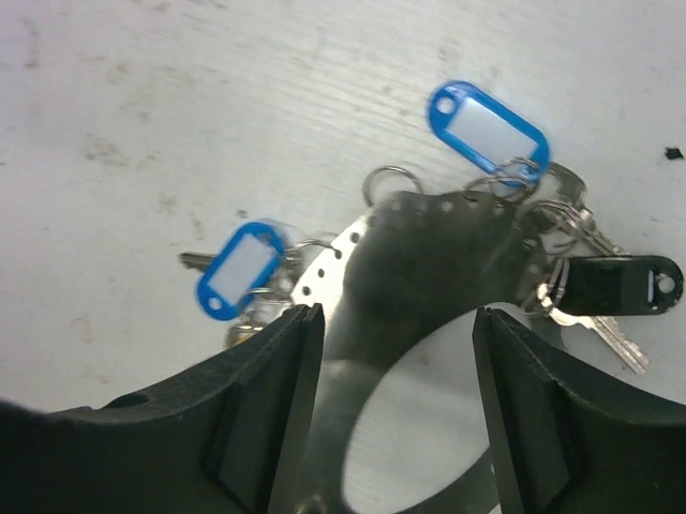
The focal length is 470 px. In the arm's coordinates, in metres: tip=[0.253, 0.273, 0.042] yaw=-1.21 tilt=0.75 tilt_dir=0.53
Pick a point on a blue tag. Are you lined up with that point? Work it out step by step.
Blue tag: pixel (240, 270)
Where the gripper would land if lowered vertically: (411, 290)
Error right in the image: about -0.071 m
Error up in the image: about 0.005 m
Image right, in the arm's axes = (cos(yaw), sin(yaw)) = (cos(-1.21), sin(-1.21)) = (0.353, -0.936)
Image up, in the arm's axes = (-sin(yaw), cos(yaw)) = (0.936, 0.353)
Move = error right * image right + error up * image up = -0.071 * (0.353, -0.936) + 0.005 * (0.936, 0.353) = (-0.020, 0.068) m
Goal = tip + move = (0.253, 0.273) + (-0.020, 0.068) = (0.233, 0.341) m
Length of the move = sqrt((-0.020)^2 + 0.068^2) = 0.071 m
Lined up (within 0.02 m)? 0.071 >= 0.02, so no
